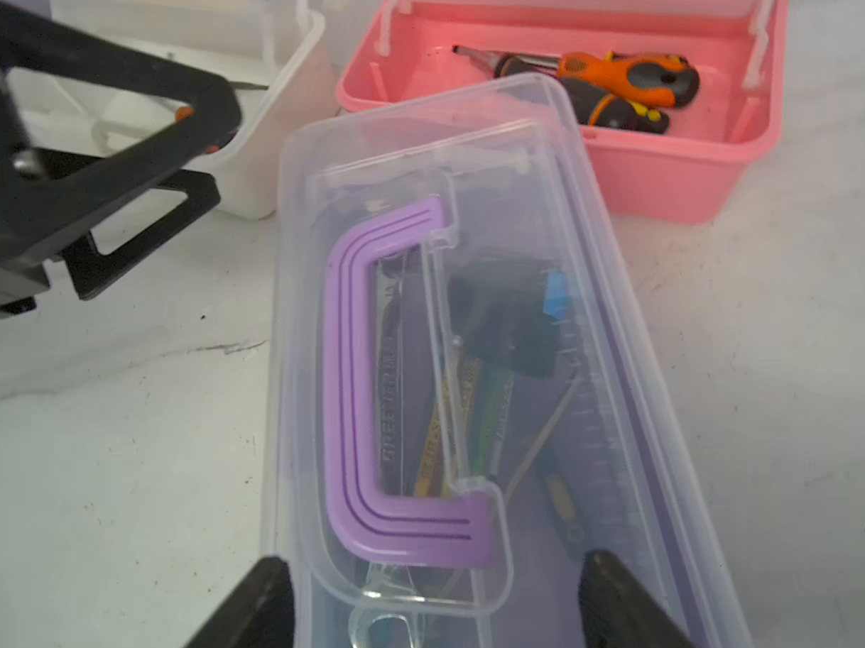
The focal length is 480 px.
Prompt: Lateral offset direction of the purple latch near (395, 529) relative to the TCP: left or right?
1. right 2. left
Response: 2.

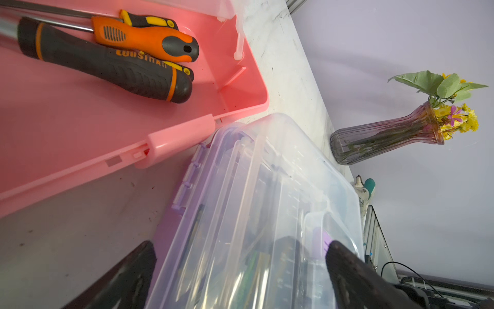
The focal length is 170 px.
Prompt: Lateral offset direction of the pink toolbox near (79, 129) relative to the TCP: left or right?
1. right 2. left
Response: 2.

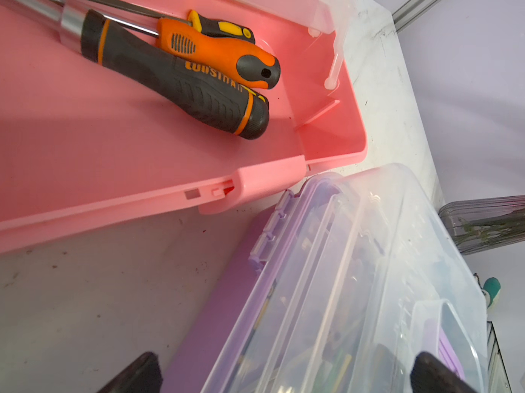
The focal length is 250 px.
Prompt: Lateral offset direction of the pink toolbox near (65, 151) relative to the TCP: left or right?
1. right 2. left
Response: 2.

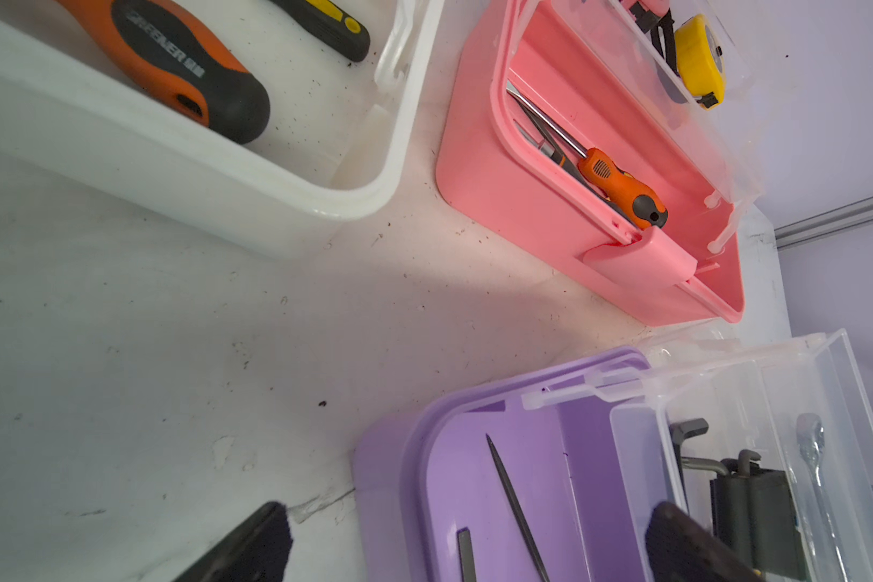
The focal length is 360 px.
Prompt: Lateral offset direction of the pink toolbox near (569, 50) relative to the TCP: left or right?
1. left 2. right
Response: 2.

